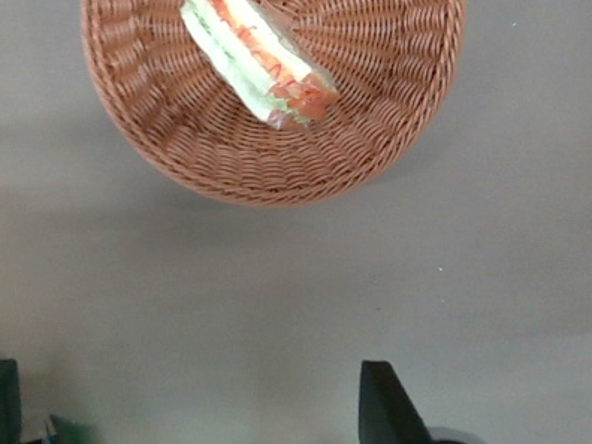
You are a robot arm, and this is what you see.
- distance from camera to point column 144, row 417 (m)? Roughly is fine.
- Roughly 0.65 metres from the viewpoint.
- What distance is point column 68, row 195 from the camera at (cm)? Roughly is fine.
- Somewhere near 54 centimetres.
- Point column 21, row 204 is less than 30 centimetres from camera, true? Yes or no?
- no
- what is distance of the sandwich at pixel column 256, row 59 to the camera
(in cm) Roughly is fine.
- About 39 centimetres.
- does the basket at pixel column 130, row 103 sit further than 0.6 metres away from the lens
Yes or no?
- no
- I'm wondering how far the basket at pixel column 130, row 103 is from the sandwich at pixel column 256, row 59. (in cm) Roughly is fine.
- The distance is about 13 centimetres.
